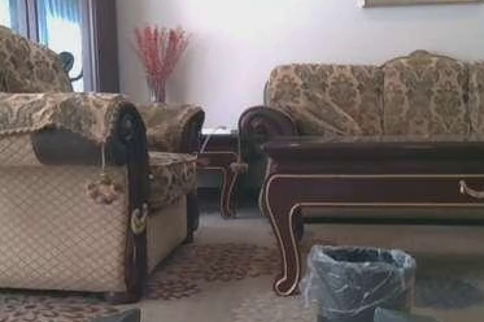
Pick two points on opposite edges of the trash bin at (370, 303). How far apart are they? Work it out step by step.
Actual size ~ 20.1 cm
Endpoints: (317, 303), (410, 303)
Apparent size = 410 - 317 = 93 px
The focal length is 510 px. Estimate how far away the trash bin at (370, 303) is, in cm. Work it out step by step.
Depth = focal length * actual size / apparent size = 510 * 20.1 / 93 = 110.2 cm
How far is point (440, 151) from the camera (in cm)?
155.6
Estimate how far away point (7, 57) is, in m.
1.964
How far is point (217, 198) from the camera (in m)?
3.736
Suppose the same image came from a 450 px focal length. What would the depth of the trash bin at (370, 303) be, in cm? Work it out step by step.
Depth = focal length * actual size / apparent size = 450 * 20.1 / 93 = 97.3 cm
